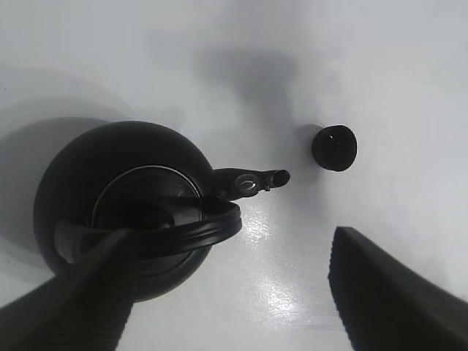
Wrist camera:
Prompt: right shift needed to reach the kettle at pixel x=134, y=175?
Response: No.

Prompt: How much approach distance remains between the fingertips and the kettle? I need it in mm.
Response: 107

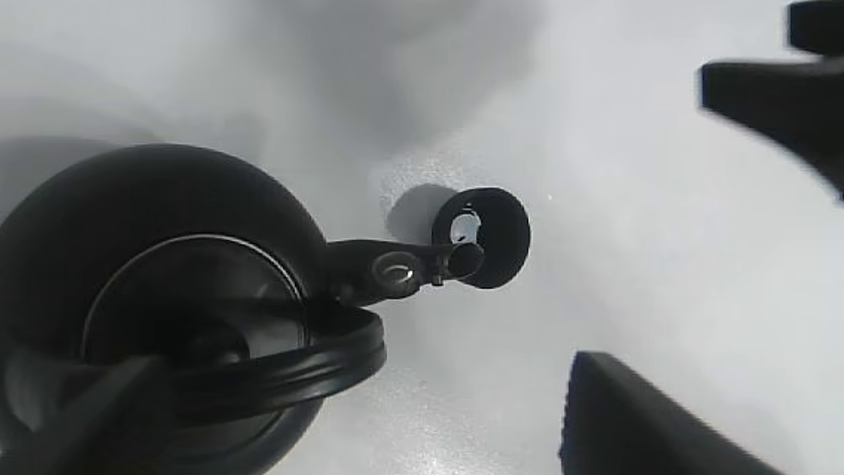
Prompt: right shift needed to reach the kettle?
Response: No.

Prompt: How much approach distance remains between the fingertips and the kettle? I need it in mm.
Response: 111

